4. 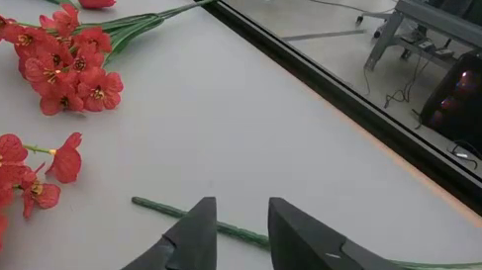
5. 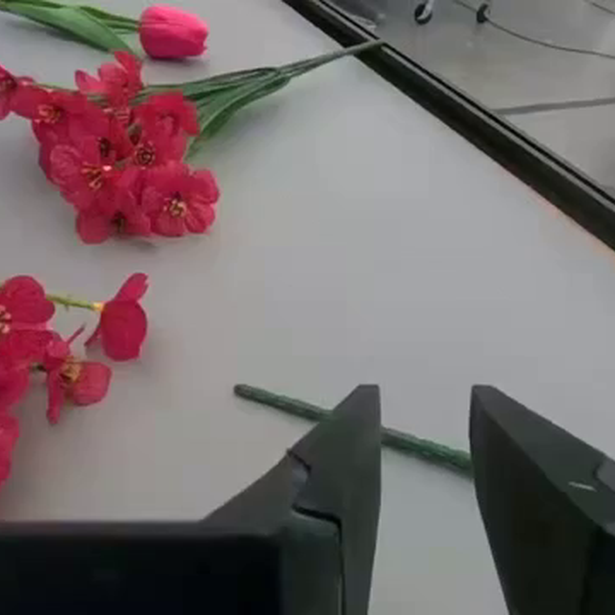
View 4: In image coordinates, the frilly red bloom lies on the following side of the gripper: left.
